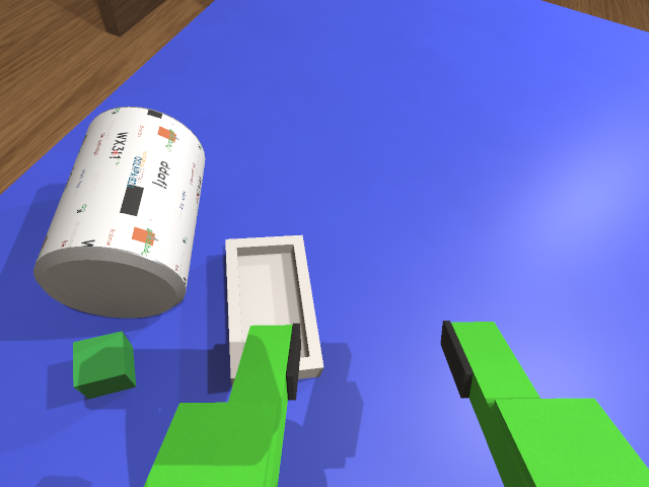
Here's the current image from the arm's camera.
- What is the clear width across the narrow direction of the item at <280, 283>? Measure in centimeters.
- 3.7cm
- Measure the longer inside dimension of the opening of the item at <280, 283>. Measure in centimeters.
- 7.7cm
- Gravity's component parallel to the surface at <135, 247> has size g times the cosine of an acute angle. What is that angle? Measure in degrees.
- 61 deg
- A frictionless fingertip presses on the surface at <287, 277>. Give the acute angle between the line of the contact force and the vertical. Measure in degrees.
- 0 deg
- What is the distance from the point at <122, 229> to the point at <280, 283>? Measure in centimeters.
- 10.4cm
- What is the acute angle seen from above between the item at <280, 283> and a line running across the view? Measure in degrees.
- 81 deg
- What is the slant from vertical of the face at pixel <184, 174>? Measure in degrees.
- 33 deg
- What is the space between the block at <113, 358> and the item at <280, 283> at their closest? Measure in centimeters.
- 5.2cm
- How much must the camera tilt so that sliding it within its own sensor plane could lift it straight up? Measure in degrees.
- 55 deg
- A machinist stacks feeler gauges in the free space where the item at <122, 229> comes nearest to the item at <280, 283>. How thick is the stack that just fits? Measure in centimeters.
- 2.0cm
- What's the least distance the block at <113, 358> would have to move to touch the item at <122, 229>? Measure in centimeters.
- 1.6cm
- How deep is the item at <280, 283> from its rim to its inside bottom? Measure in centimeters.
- 1.0cm
